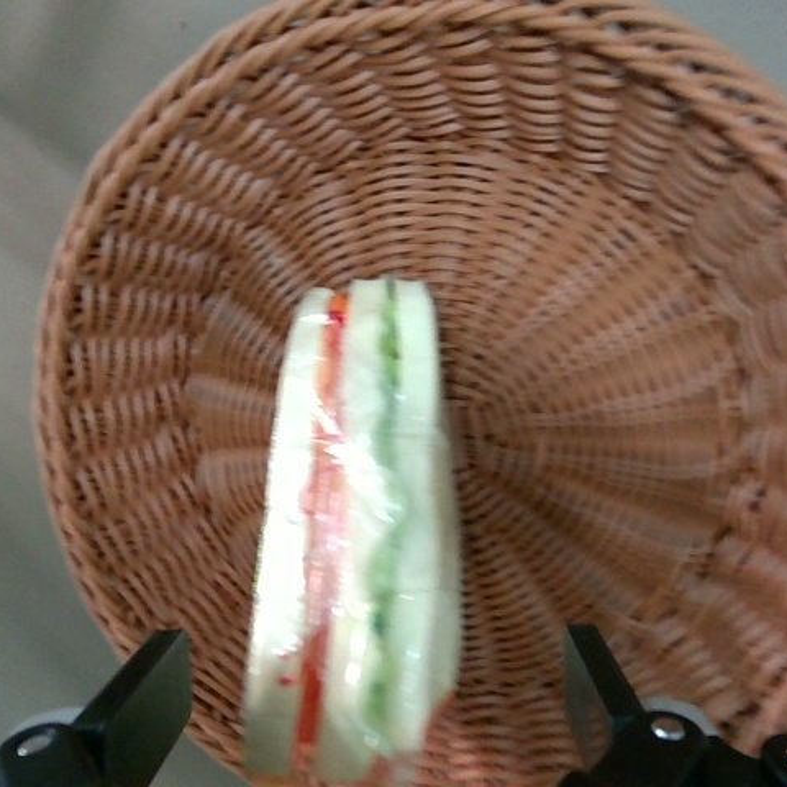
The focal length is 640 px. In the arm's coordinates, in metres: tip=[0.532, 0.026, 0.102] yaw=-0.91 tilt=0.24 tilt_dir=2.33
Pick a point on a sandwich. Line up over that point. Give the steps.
Sandwich: at (358, 541)
Spot straight below the gripper: (372, 606)
Offset right in the picture ≈ -0.006 m
Offset up in the picture ≈ 0.014 m
Picture right, in the arm's axes = (cos(yaw), sin(yaw)) = (cos(-0.91), sin(-0.91)) = (0.614, -0.790)
Picture up, in the arm's axes = (-sin(yaw), cos(yaw)) = (0.790, 0.614)
Move = offset right · picture right + offset up · picture up = -0.006 · (0.614, -0.790) + 0.014 · (0.790, 0.614) = (0.007, 0.013) m
New position = tip + move = (0.532, 0.026) + (0.007, 0.013) = (0.539, 0.039) m
Distance to move = √(0.007² + 0.013²) = 0.015 m
Lined up to begin with (within 0.02 m)? 0.015 < 0.02, so yes
